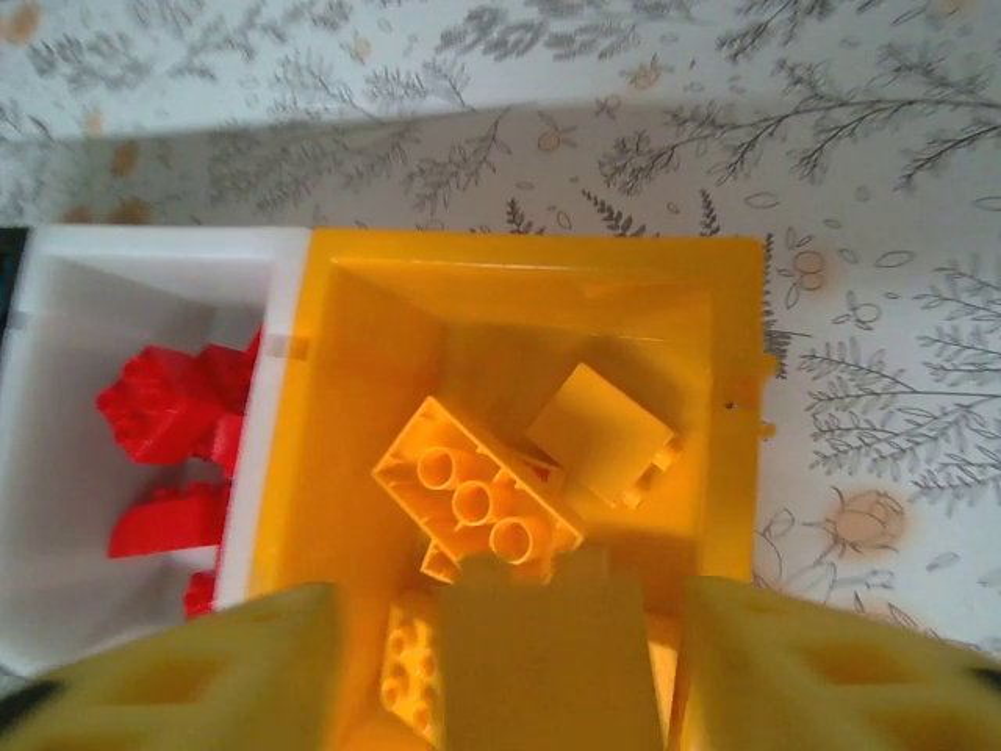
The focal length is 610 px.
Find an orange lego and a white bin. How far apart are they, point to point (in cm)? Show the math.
Orange lego: pixel (606, 441), depth ~ 19.7 cm
White bin: pixel (102, 293), depth ~ 22.1 cm
Offset across the image ~ 18.7 cm
Depth offset = 22.1 - 19.7 = 2.4 cm
Straight-line distance = sqrt(offset across the image**2 + depth offset**2) = sqrt(18.7**2 + 2.4**2) = 18.9 cm
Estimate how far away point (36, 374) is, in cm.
20.6
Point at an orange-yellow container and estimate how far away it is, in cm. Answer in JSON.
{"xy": [480, 321], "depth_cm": 22.2}
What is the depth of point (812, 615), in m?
0.076
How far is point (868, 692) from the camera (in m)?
0.060
